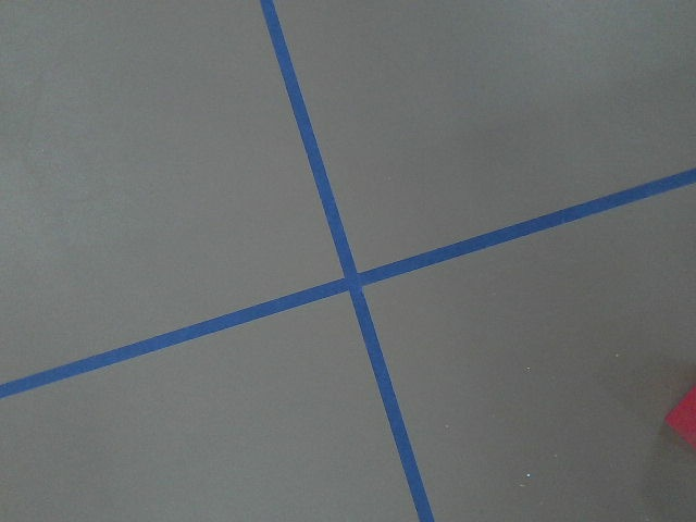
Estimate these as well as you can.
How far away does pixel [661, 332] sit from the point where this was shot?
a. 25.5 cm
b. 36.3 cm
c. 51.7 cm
b. 36.3 cm
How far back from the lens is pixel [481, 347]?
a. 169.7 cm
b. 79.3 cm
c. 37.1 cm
c. 37.1 cm
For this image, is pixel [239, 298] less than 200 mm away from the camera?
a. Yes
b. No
b. No
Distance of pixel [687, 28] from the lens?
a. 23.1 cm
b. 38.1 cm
b. 38.1 cm
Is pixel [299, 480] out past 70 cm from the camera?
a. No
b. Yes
a. No
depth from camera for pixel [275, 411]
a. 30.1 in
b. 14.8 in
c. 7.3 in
b. 14.8 in
